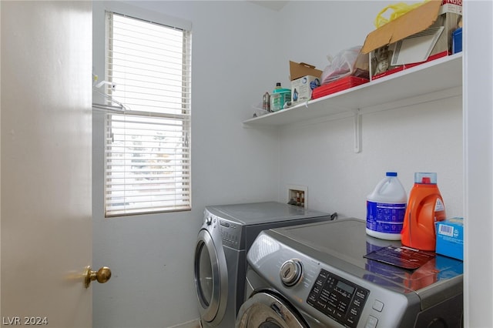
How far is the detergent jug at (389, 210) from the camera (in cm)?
112.8
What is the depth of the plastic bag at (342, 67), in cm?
130.8
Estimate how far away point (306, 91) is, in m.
1.570
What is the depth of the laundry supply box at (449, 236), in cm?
89.4
